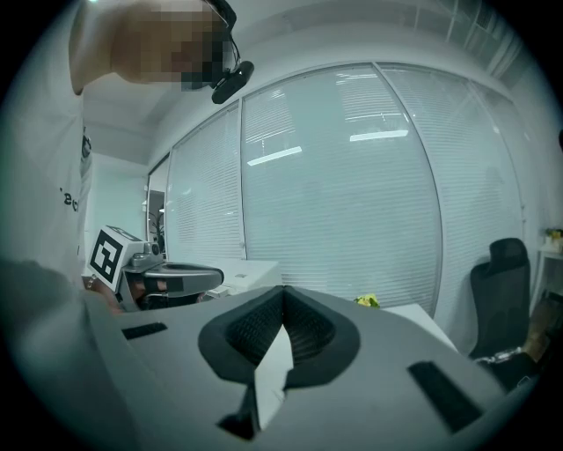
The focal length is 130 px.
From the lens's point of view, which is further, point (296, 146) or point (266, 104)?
point (266, 104)

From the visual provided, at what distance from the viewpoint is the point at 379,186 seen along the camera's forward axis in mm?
498

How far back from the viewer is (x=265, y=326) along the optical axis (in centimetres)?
7.7

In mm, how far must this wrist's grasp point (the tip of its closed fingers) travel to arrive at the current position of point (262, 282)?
398

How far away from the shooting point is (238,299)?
8.1 cm

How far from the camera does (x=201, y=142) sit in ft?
3.070

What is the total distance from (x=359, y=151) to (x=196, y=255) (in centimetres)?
121.9

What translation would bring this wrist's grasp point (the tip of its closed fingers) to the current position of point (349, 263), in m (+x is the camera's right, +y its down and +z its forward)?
(0.305, 0.126, 0.435)

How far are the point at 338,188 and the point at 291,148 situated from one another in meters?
0.323

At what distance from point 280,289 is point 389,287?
651 millimetres

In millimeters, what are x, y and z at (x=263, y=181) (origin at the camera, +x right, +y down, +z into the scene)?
(-103, -229, 699)

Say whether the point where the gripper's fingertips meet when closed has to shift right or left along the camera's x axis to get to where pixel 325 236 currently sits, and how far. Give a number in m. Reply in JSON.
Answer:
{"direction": "right", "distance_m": 0.202}

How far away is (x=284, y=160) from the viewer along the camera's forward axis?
65.9 cm

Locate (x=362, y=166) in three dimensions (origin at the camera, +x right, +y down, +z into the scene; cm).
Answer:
(36.3, -25.9, 52.3)

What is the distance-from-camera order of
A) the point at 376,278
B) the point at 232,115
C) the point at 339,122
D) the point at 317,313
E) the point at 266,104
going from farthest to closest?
1. the point at 232,115
2. the point at 266,104
3. the point at 339,122
4. the point at 376,278
5. the point at 317,313

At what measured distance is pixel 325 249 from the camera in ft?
1.912

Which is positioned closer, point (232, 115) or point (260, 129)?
point (260, 129)

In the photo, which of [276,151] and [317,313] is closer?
[317,313]

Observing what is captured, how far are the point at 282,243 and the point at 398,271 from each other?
1.840 feet

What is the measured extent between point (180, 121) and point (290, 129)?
1.487m

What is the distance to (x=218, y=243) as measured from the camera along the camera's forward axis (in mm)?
809

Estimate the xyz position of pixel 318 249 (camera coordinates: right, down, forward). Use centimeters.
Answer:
(16.3, 12.1, 59.4)

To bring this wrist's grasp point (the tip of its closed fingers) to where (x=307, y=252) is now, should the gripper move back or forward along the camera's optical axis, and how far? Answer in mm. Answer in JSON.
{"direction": "forward", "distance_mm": 505}

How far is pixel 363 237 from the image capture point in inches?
20.61

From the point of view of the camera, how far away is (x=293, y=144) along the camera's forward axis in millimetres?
643

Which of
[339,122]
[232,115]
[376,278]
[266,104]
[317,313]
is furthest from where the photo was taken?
[232,115]

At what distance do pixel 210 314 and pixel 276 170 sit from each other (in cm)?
69.8
